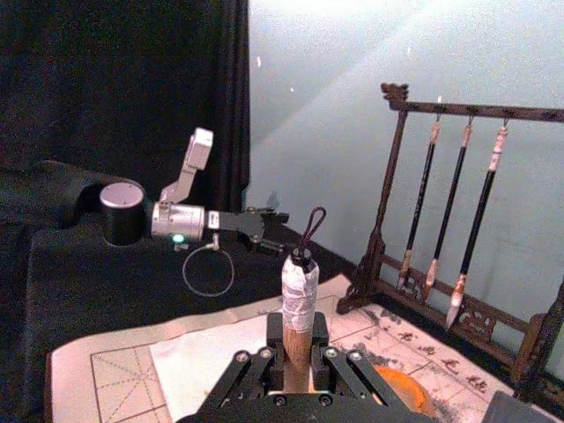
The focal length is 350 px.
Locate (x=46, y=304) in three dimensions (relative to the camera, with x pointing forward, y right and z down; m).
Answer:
(0.528, -0.359, 0.142)

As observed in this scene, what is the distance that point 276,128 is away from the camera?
3.313 ft

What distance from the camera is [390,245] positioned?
704 mm

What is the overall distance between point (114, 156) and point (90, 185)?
51.6 cm

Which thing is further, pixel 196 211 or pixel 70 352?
pixel 196 211

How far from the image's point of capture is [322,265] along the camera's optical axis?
769mm

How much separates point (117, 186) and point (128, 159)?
1.771ft

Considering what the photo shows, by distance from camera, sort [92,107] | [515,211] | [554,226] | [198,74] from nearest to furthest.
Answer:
[554,226]
[515,211]
[92,107]
[198,74]

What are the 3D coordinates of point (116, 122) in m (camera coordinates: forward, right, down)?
(0.967, -0.457, -0.249)

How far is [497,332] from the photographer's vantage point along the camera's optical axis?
1.767 feet

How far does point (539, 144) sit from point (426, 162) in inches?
6.35

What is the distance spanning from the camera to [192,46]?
1023 mm

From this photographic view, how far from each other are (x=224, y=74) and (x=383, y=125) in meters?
0.592

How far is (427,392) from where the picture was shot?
0.417 metres

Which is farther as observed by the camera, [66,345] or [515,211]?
[515,211]

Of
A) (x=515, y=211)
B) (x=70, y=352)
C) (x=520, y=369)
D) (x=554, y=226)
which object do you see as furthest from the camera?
(x=515, y=211)

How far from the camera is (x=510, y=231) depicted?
518 millimetres

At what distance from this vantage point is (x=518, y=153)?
0.500m

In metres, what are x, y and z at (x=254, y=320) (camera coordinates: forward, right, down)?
(0.537, -0.040, 0.168)

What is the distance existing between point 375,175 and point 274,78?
1.521ft

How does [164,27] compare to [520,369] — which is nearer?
[520,369]

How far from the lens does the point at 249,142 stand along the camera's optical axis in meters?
1.141

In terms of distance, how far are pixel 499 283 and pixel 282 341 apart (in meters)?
0.523
